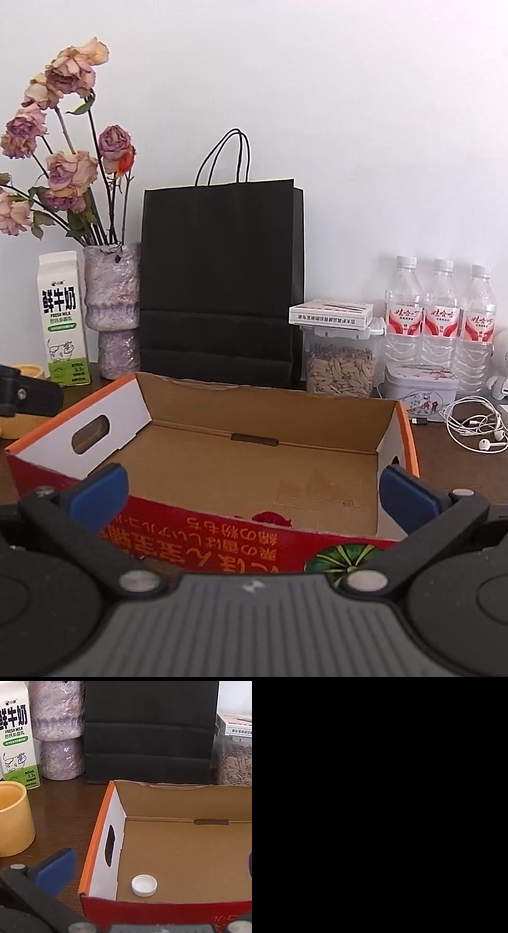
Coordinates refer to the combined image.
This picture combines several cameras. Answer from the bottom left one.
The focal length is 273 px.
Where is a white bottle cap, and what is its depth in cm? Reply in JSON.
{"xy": [143, 885], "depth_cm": 31.3}
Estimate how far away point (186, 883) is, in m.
0.324
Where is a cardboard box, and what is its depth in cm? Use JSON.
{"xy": [212, 849], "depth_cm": 38.5}
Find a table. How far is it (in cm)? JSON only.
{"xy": [56, 802], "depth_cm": 48.0}
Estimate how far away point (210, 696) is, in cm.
48.7
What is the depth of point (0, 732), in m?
0.433
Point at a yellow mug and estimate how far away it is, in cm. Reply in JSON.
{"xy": [1, 824], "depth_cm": 30.9}
